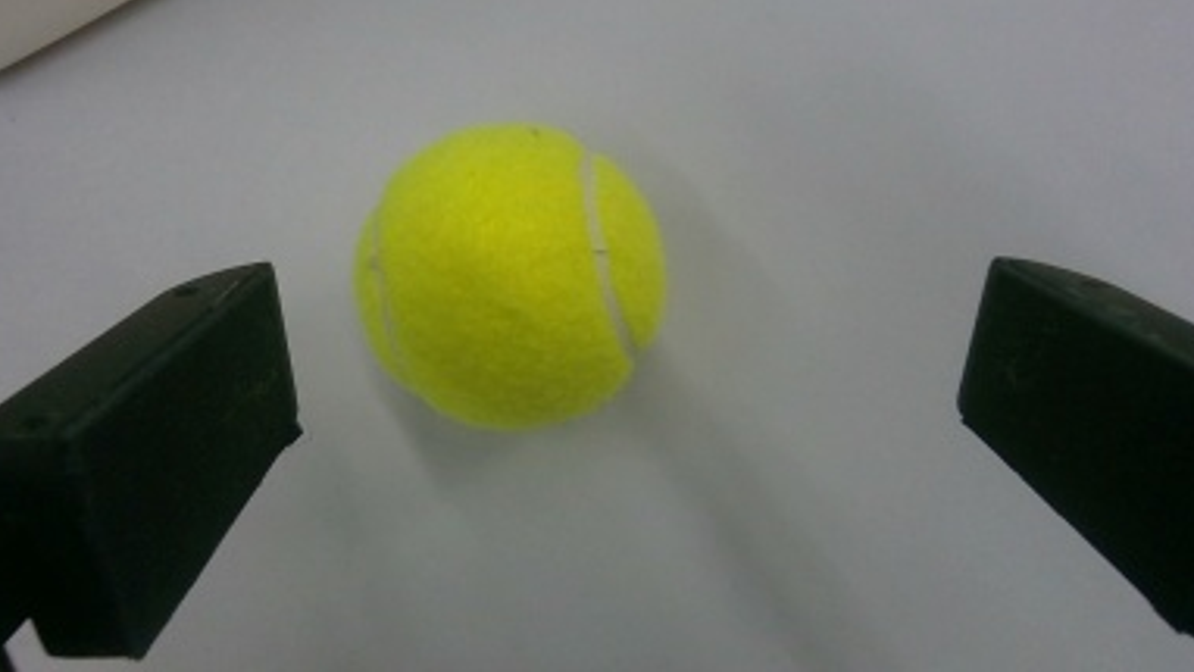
what is distance of the ball to the camera
I need it in centimeters. Roughly is fine. Just the number. Answer: 13
Can you tell whether the ball is broader than 10 cm? Answer yes or no. Answer: No.
